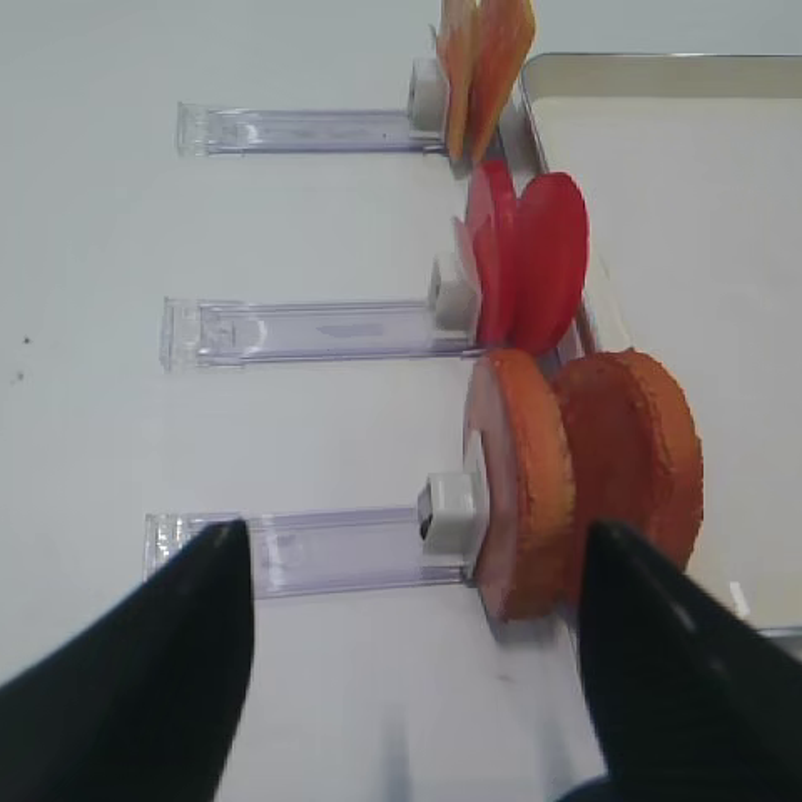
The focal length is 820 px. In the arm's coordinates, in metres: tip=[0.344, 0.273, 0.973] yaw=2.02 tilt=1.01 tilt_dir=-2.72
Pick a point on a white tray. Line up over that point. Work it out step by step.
White tray: at (764, 192)
Where the gripper would land: (387, 797)
Offset right in the picture ≈ 0.220 m
Offset up in the picture ≈ 0.315 m
Picture right, in the arm's axes = (cos(yaw), sin(yaw)) = (cos(2.02), sin(2.02)) = (-0.434, 0.901)
Picture up, in the arm's axes = (-sin(yaw), cos(yaw)) = (-0.901, -0.434)
Move = offset right · picture right + offset up · picture up = 0.220 · (-0.434, 0.901) + 0.315 · (-0.901, -0.434) = (-0.379, 0.062) m
Goal = tip + move = (0.344, 0.273) + (-0.379, 0.062) = (-0.035, 0.335) m
Distance to move = √((-0.379)² + 0.062²) = 0.384 m
Lined up before moving (within 0.02 m)? 0.384 ≥ 0.02, so no
